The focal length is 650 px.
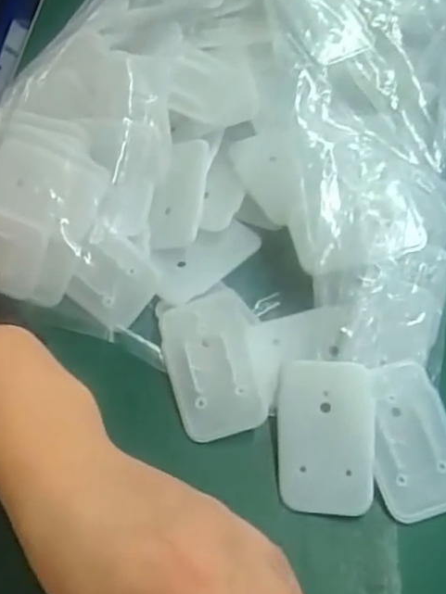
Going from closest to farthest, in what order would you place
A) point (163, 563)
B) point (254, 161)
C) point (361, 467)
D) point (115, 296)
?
point (163, 563) → point (361, 467) → point (115, 296) → point (254, 161)

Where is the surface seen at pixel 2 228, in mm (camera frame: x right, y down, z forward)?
(-118, -36, 338)

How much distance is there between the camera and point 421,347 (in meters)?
0.330

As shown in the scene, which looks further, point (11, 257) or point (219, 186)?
point (219, 186)

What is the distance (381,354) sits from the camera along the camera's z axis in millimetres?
325

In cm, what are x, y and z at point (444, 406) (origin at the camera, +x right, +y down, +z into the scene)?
(10.8, 5.3, 32.6)

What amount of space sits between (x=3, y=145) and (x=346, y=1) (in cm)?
22.3

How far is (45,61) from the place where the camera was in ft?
1.214

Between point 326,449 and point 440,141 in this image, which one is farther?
point 440,141

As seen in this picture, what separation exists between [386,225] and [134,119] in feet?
0.483

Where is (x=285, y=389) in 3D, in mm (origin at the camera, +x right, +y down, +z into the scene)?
(30, 45, 325)

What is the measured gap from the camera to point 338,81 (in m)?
0.376

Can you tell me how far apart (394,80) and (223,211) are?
0.428ft

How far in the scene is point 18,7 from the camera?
0.785 metres

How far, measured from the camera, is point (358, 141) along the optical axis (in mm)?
351

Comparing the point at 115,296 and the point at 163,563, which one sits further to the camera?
the point at 115,296

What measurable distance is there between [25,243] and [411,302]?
202 mm

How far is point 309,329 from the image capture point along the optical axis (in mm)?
335

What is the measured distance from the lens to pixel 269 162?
37.6 cm

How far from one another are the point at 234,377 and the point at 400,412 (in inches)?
3.18

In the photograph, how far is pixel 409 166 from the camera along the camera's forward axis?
35.9cm

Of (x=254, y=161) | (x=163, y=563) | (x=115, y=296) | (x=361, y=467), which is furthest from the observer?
(x=254, y=161)
